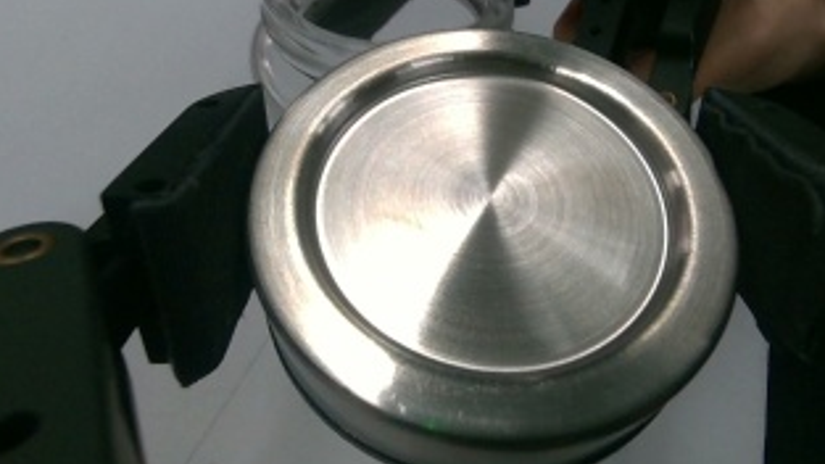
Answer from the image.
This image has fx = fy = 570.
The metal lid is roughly 3 inches across.
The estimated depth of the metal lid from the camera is 3 inches.
